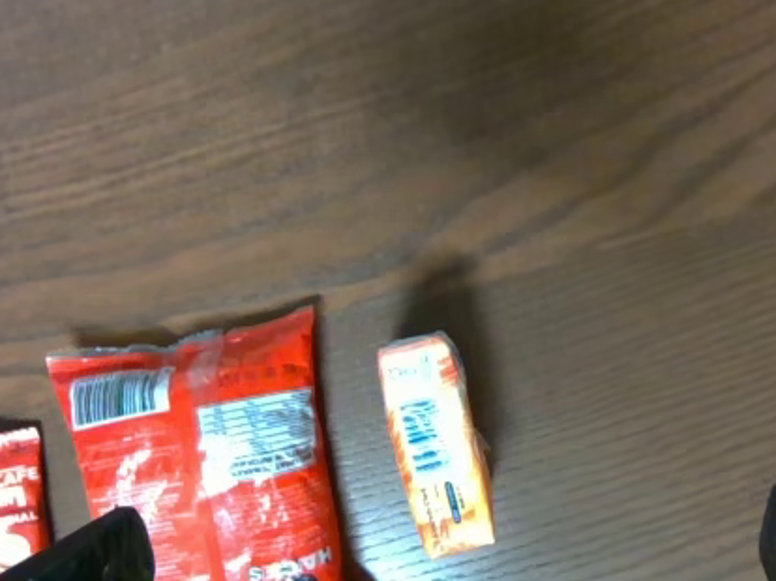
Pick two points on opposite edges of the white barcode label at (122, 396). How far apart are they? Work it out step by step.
Physical span ≈ 1.8 cm
Endpoints: (118, 374), (126, 418)
Span in pixels = √((126 − 118)² + (418 − 374)²) = 45 px
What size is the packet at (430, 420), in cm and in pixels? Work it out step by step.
Physical span ≈ 7.5 cm
Endpoints: (410, 340), (464, 549)
Span in pixels = √((464 − 410)² + (549 − 340)²) = 216 px
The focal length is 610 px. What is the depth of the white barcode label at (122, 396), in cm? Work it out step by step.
Distance = focal length × physical span ÷ span in pixels = 610 × 1.8 ÷ 45 = 24.4 cm
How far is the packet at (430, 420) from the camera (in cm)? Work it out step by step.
Distance = focal length × physical span ÷ span in pixels = 610 × 7.5 ÷ 216 = 21.2 cm
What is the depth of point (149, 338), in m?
0.264
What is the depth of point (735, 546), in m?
0.256
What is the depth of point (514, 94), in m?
0.258
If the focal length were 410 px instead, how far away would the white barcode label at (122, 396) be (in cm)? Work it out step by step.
Distance = focal length × physical span ÷ span in pixels = 410 × 1.8 ÷ 45 = 16.4 cm
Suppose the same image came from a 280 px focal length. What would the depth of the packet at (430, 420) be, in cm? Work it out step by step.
Distance = focal length × physical span ÷ span in pixels = 280 × 7.5 ÷ 216 = 9.7 cm
